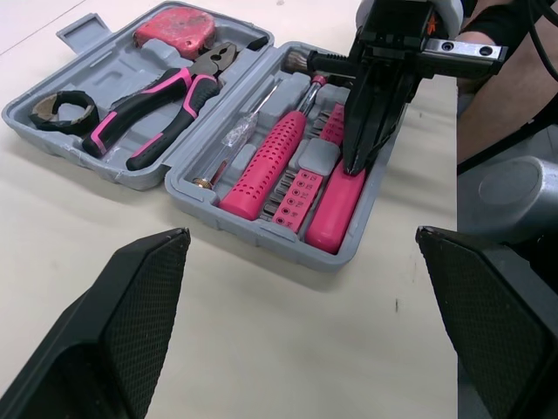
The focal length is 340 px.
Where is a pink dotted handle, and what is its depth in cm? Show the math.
Location: (245, 201)
Opposite edges: (254, 155), (281, 174)
Apparent size = sqrt((281 - 254)^2 + (174 - 155)^2) = 33 px
Real size: about 2.0 cm
Distance = focal length * real size / apparent size = 340 * 2.0 / 33 = 20.6 cm
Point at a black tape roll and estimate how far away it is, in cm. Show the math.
Location: (44, 115)
Opposite edges: (30, 113), (98, 113)
Apparent size = 98 - 30 = 68 px
Real size: about 4.3 cm
Distance = focal length * real size / apparent size = 340 * 4.3 / 68 = 21.5 cm
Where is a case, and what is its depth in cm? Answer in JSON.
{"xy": [111, 69], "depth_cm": 26.2}
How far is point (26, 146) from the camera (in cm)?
22.1
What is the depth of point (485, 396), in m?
0.07
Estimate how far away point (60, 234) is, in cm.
18.4
